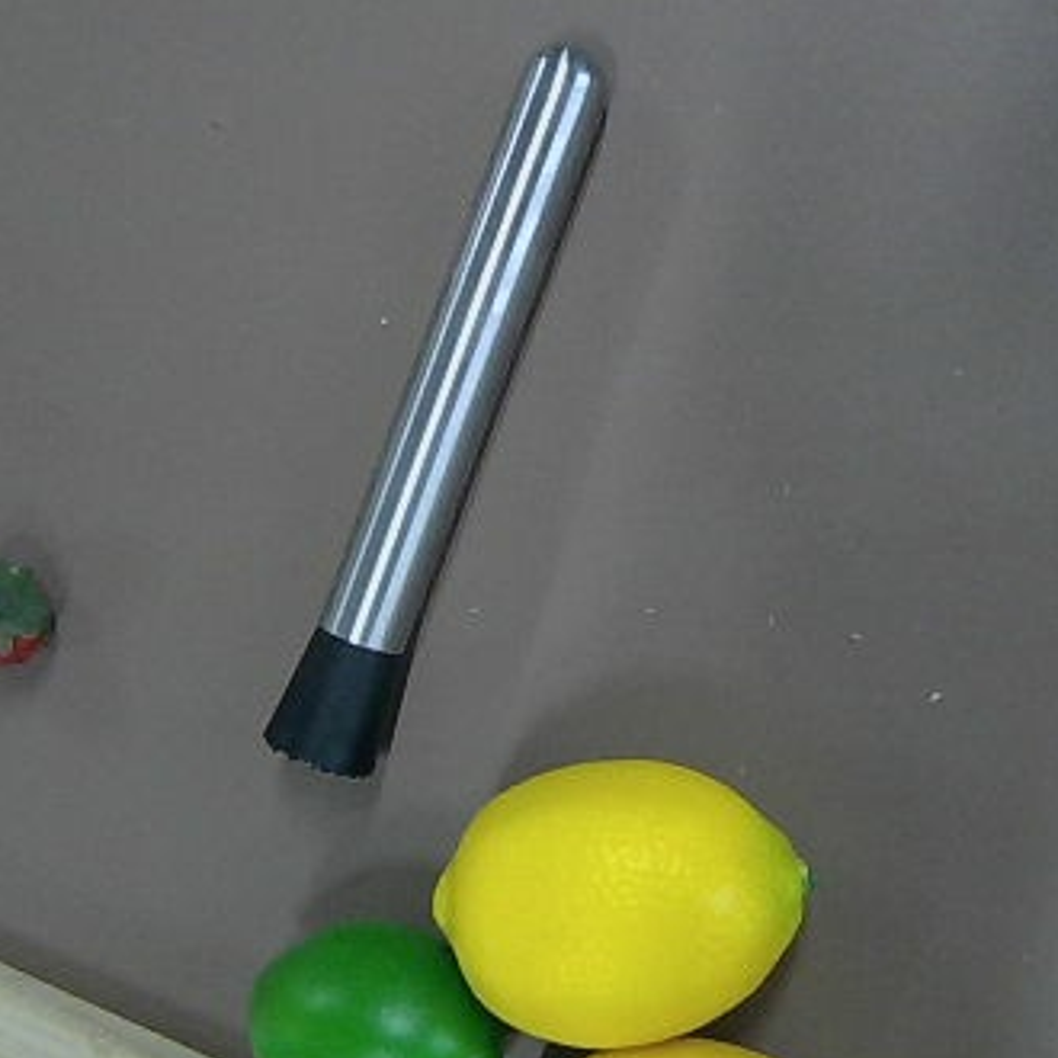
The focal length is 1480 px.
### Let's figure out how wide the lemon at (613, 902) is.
8.0 centimetres wide.

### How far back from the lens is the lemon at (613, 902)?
34.0 centimetres from the camera.

